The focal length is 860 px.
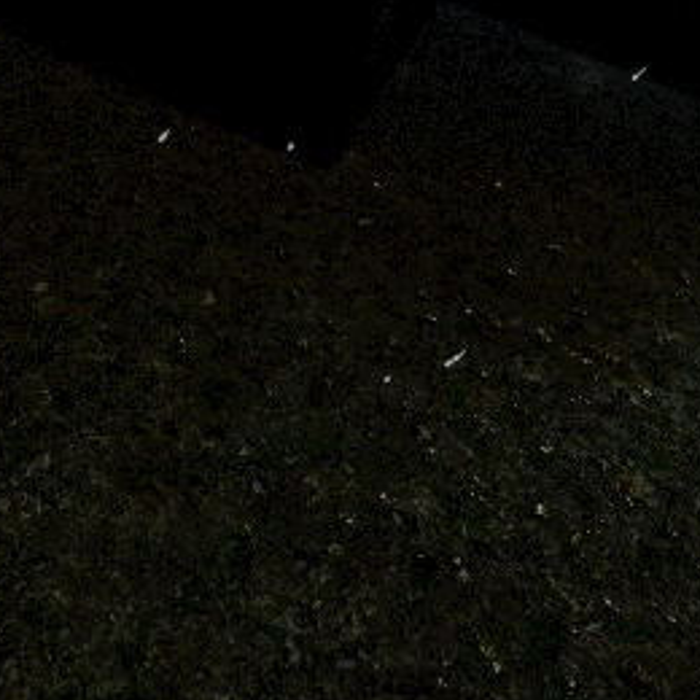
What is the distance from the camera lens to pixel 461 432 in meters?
5.74

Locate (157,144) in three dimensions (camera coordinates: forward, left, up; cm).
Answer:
(710, 168, 178)

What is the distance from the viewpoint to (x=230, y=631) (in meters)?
4.05

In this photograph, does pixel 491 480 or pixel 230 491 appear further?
pixel 491 480

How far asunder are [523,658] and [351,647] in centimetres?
90

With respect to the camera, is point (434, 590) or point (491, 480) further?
point (491, 480)

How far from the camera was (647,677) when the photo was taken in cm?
485

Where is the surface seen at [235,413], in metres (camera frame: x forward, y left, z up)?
(5.06, 0.69, -0.35)

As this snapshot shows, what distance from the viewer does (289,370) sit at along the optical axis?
218 inches

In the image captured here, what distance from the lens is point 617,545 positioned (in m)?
5.51

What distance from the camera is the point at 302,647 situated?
163 inches

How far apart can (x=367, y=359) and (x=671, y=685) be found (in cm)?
238

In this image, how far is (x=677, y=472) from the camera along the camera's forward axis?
6.29 meters

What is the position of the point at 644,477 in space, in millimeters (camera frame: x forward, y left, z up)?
(6104, -1830, -762)

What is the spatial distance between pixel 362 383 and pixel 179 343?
122 centimetres

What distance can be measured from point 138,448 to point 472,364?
267 cm

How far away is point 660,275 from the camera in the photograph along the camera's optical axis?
28.3 ft

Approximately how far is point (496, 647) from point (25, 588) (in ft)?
7.45

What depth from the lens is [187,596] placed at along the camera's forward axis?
13.4 ft

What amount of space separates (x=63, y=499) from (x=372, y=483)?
1.75 metres
